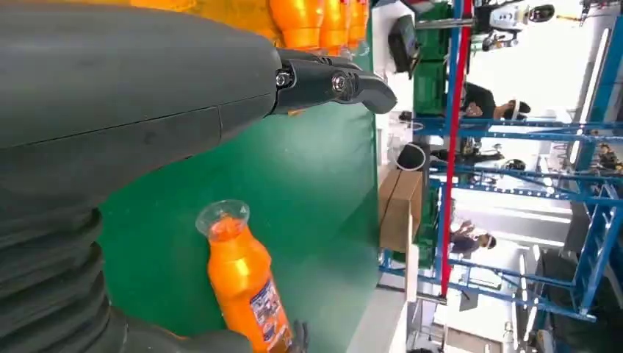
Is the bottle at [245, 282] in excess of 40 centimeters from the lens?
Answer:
no
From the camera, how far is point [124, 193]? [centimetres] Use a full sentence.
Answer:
Seen from the camera, point [124, 193] lies at a depth of 28.9 centimeters.
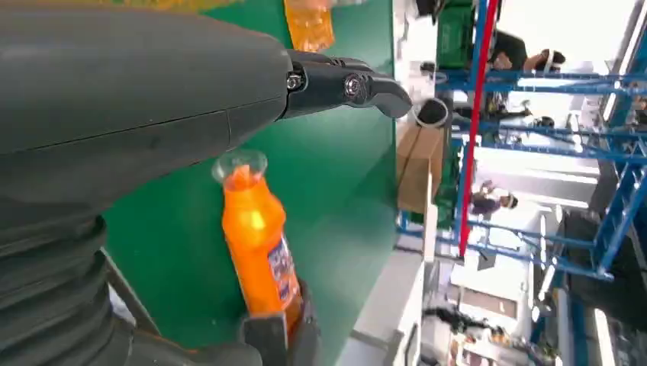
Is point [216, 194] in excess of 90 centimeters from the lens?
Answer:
no
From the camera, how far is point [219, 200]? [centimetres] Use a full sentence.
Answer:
Seen from the camera, point [219, 200] lies at a depth of 38.5 centimeters.
